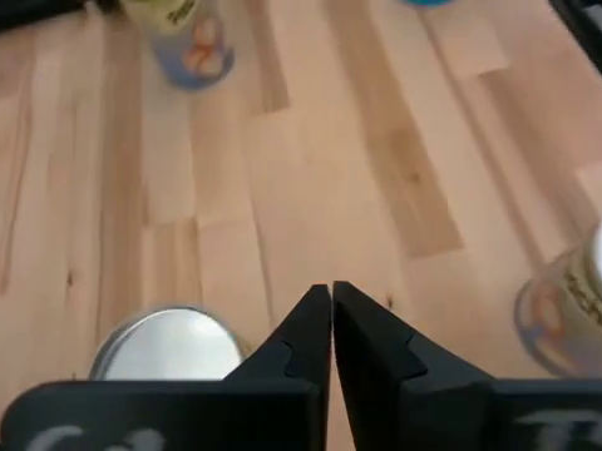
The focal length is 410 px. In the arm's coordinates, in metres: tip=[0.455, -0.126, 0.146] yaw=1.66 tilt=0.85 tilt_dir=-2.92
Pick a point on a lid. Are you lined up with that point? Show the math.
Lid: pixel (174, 345)
Going straight down, the gripper lands at: (348, 380)
Gap right in the image ≈ -0.110 m
Gap up in the image ≈ 0.023 m
Image right, in the arm's axes = (cos(yaw), sin(yaw)) = (cos(1.66), sin(1.66)) = (-0.089, 0.996)
Image up, in the arm's axes = (-sin(yaw), cos(yaw)) = (-0.996, -0.089)
Move = gap right * image right + gap up * image up = -0.110 * (-0.089, 0.996) + 0.023 * (-0.996, -0.089) = (-0.013, -0.112) m
Target = tip + move = (0.455, -0.126) + (-0.013, -0.112) = (0.442, -0.238) m
Distance to move = sqrt((-0.013)^2 + (-0.112)^2) = 0.113 m
Lined up (within 0.02 m)? 0.113 >= 0.02, so no
